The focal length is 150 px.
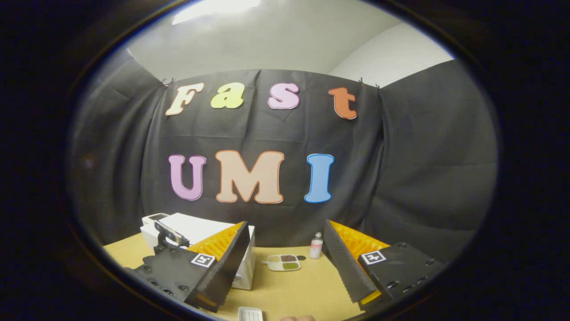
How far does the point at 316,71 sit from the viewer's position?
192.7 centimetres

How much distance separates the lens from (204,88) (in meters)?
0.764

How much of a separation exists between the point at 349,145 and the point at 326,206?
17.72 inches

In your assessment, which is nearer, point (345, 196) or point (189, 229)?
point (189, 229)

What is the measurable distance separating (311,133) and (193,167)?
0.735m

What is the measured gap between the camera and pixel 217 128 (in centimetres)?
74.9

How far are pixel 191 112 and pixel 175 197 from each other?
0.627 meters

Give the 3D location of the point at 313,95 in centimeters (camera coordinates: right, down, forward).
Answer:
(18.4, -51.6, 83.5)

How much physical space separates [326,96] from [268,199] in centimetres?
83.8

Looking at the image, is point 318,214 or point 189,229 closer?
point 189,229

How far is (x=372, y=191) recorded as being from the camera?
2.715ft

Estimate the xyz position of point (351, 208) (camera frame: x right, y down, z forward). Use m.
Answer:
(0.429, 0.335, 0.829)

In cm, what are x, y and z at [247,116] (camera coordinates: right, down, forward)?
(-22.5, -31.7, 77.4)

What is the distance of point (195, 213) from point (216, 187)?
25.8 centimetres

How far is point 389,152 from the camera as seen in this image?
2.504 ft

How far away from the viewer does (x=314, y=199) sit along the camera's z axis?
2.569 ft

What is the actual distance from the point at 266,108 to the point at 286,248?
98.9 cm

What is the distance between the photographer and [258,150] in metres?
0.771

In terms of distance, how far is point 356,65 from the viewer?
1.201 m

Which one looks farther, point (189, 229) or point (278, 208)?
point (278, 208)

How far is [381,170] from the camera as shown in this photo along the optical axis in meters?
0.812

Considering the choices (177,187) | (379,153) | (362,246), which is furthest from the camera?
(379,153)

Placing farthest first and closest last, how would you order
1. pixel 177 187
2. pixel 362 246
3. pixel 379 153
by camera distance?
pixel 379 153
pixel 177 187
pixel 362 246
